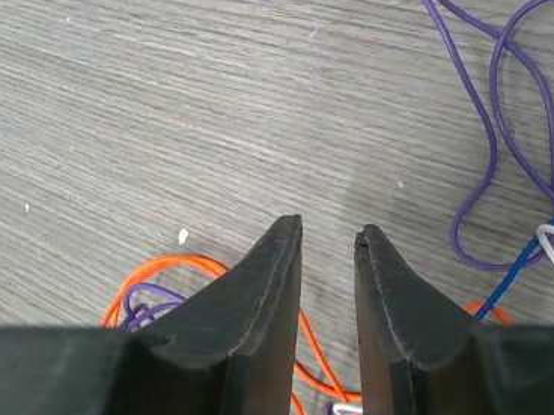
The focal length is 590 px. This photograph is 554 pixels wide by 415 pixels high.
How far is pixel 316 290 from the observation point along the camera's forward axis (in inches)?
7.28

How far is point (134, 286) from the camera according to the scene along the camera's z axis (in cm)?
21.4

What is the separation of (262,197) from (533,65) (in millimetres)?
91

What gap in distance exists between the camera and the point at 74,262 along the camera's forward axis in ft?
0.783

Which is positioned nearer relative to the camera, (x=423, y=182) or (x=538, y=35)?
(x=538, y=35)

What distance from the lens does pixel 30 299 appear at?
25.4 cm

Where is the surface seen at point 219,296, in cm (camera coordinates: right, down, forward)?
(-0.9, 1.4, 9.6)

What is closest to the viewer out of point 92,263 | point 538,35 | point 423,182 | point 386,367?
point 386,367

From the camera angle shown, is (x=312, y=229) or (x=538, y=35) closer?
(x=538, y=35)

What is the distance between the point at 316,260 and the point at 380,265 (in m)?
0.075

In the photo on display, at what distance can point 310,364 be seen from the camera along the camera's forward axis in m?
0.189

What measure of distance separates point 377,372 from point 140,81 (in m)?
0.164

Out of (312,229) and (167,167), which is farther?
(167,167)

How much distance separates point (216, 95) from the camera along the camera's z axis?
196 millimetres

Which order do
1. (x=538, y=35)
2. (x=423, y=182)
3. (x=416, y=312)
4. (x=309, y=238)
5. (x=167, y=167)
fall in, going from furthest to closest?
(x=167, y=167), (x=309, y=238), (x=423, y=182), (x=538, y=35), (x=416, y=312)

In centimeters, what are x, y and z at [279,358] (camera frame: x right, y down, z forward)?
(0.1, 2.6, 10.3)

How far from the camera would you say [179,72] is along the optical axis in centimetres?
20.3

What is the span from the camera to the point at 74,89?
22.9 centimetres

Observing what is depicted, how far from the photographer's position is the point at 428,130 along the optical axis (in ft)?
0.528

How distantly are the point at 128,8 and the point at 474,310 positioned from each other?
0.156 metres

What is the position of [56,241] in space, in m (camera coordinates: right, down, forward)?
(-0.086, 0.013, 0.243)

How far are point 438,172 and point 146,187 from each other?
10.6cm

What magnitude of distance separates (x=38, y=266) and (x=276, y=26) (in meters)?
0.142
